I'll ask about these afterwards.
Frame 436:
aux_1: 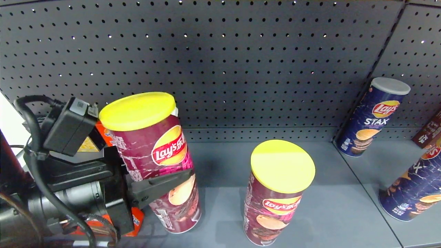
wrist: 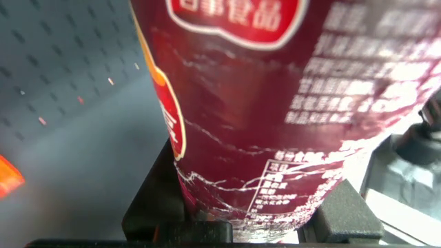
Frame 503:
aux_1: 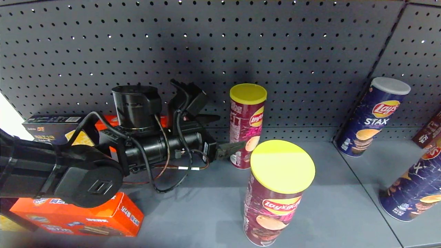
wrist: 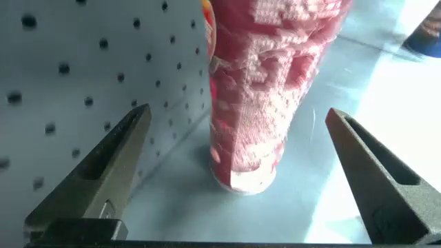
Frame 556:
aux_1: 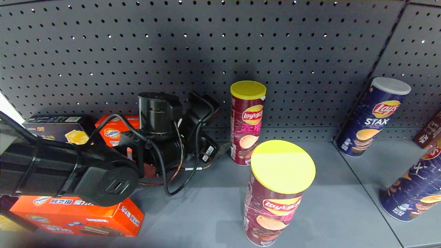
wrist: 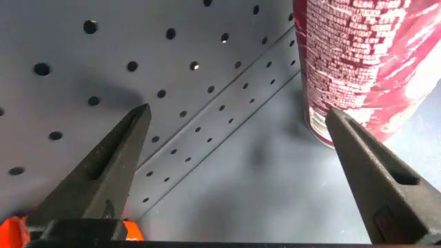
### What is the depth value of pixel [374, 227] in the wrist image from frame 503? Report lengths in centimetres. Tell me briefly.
It's roughly 8.4 cm from the lens.

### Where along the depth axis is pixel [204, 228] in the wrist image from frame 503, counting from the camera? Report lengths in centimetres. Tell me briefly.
It's about 19.9 cm away.

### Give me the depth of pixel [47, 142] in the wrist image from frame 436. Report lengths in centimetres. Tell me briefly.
Approximately 25.8 cm.

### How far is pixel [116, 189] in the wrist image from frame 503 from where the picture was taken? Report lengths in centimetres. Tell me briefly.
About 8.5 cm.

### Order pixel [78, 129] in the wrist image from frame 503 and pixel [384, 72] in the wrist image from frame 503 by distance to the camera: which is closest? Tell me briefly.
Looks like pixel [78, 129] in the wrist image from frame 503.

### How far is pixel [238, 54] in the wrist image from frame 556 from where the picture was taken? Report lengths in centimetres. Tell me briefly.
It's about 14.1 cm away.

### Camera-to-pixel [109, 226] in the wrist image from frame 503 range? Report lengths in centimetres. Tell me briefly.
It's about 6.3 cm away.

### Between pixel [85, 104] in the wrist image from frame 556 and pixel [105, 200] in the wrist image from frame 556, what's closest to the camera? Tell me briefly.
Closer: pixel [105, 200] in the wrist image from frame 556

